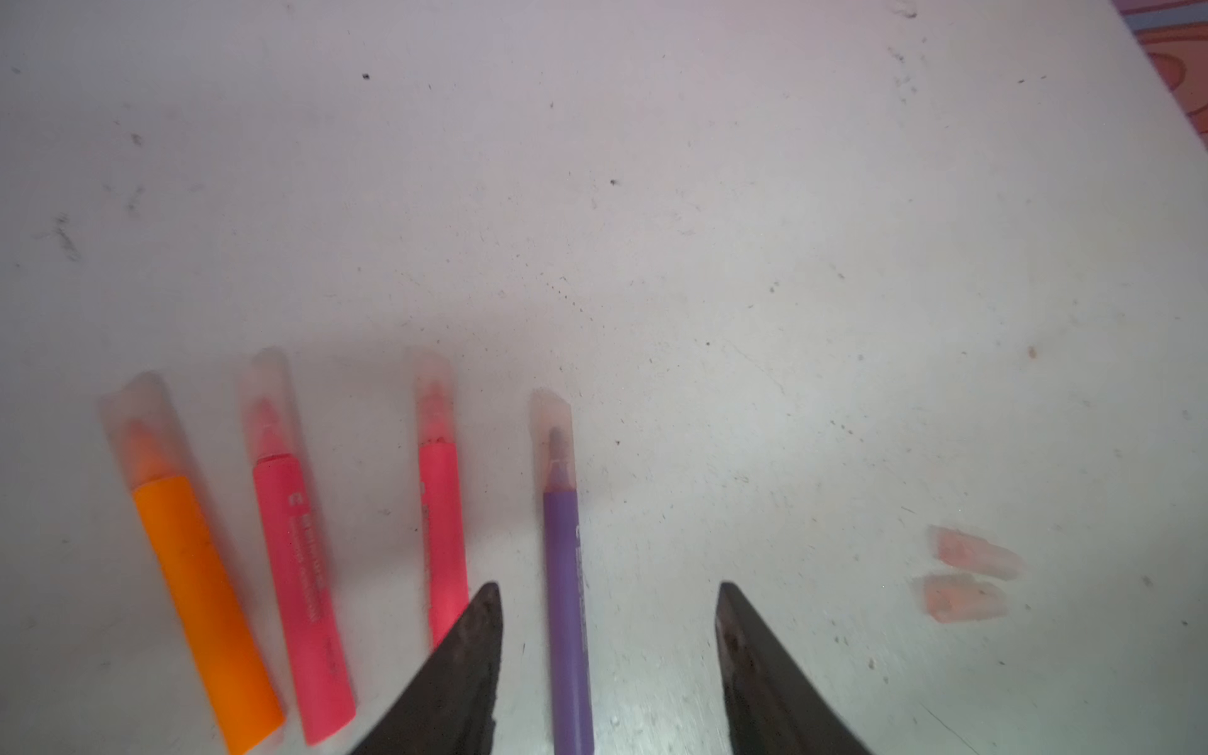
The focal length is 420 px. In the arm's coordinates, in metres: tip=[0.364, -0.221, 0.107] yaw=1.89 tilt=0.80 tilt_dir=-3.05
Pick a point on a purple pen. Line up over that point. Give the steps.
Purple pen: pixel (567, 608)
Going straight down, the gripper lands at: (559, 566)
Gap right in the picture ≈ 0.004 m
Gap up in the picture ≈ -0.015 m
Picture right, in the arm's axes = (cos(yaw), sin(yaw)) = (cos(1.89), sin(1.89)) = (-0.314, 0.949)
Picture up, in the arm's axes = (-sin(yaw), cos(yaw)) = (-0.949, -0.314)
Move = gap right · picture right + gap up · picture up = 0.004 · (-0.314, 0.949) + (-0.015) · (-0.949, -0.314) = (0.013, 0.009) m
New position = tip + move = (0.364, -0.221) + (0.013, 0.009) = (0.377, -0.212) m
Distance to move = √(0.013² + 0.009²) = 0.016 m
Lined up before the move (within 0.02 m)? 0.016 < 0.02, so yes
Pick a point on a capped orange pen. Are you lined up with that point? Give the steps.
Capped orange pen: pixel (195, 589)
Going straight down, the gripper lands at: (559, 566)
Gap right in the picture ≈ -0.126 m
Gap up in the picture ≈ -0.003 m
Picture right, in the arm's axes = (cos(yaw), sin(yaw)) = (cos(1.89), sin(1.89)) = (-0.314, 0.949)
Picture up, in the arm's axes = (-sin(yaw), cos(yaw)) = (-0.949, -0.314)
Move = gap right · picture right + gap up · picture up = -0.126 · (-0.314, 0.949) + (-0.003) · (-0.949, -0.314) = (0.042, -0.119) m
New position = tip + move = (0.364, -0.221) + (0.042, -0.119) = (0.406, -0.340) m
Distance to move = √(0.042² + (-0.119)²) = 0.126 m
Lined up (within 0.02 m)? 0.126 ≥ 0.02, so no
